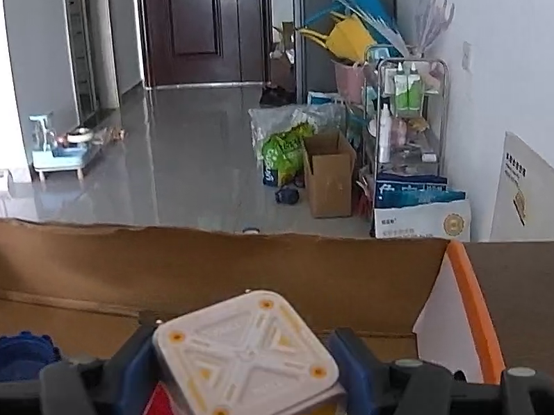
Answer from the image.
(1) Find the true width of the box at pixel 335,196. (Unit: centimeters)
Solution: Maybe 19 cm.
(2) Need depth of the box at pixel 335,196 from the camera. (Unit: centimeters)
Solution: Roughly 206 cm from the viewpoint.
